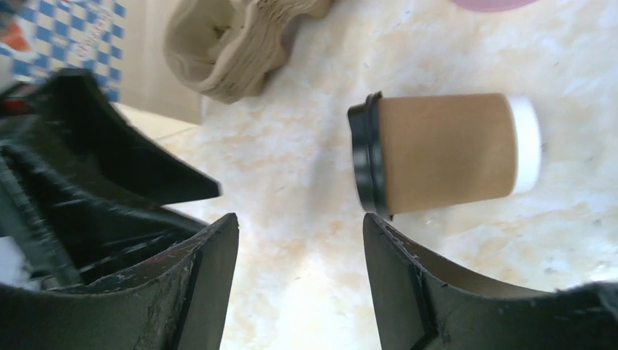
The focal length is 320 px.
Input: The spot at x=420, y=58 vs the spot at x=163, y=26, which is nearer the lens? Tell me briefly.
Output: the spot at x=420, y=58
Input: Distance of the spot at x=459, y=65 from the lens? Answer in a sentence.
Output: The spot at x=459, y=65 sits about 9.9 inches away.
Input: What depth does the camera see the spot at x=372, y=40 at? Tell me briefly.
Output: Estimated at 11.5 inches.
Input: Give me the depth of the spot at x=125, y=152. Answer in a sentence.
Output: It's 8.3 inches away.
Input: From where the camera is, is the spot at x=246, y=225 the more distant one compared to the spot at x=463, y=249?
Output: yes
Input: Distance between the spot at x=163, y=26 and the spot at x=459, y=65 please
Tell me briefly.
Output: Roughly 13.0 inches in a straight line.
